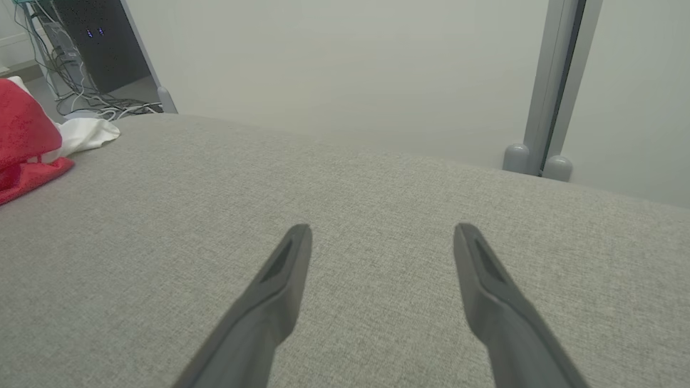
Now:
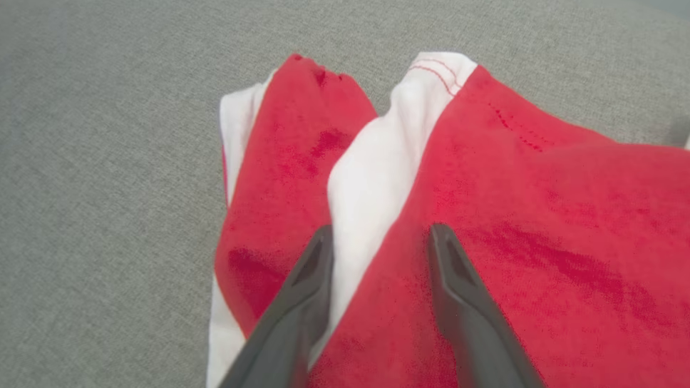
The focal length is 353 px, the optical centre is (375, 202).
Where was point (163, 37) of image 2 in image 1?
[152, 286]
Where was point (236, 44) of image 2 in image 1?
[225, 294]
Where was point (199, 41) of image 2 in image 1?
[188, 291]
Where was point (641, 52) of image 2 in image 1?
[660, 273]
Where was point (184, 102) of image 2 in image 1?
[157, 378]
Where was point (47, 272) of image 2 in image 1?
out of view
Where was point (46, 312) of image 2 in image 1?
out of view
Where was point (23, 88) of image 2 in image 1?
out of view
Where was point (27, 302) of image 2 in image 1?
out of view
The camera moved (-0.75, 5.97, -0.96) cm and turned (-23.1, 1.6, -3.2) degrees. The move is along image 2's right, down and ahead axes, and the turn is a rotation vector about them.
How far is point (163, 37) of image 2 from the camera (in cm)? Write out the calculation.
In image 1: (152, 286)
Lens distortion: small
Without the rotation = (152, 286) rotated by (23.1, -1.6, 3.2) degrees = (139, 129)
Parallax in y = 129 - 37 = 92 px
Pixels from centre = 129 - 202 = -73 px
Depth = (focal length · move down - pixels from centre · move ahead) / parallax = (353 · 5.97 - (-73) · (-0.96)) / 92 = (2107.41 - 70.08) / 92 = 2037.33 / 92 = 22.1 cm
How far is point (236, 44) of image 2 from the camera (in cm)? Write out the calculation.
In image 1: (225, 294)
Lens distortion: small
Without the rotation = (225, 294) rotated by (23.1, -1.6, 3.2) degrees = (215, 141)
Parallax in y = 141 - 44 = 97 px
Pixels from centre = 141 - 202 = -61 px
Depth = (focal length · move down - pixels from centre · move ahead) / parallax = (353 · 5.97 - (-61) · (-0.96)) / 97 = (2107.41 - 58.56) / 97 = 2048.85 / 97 = 21.1 cm
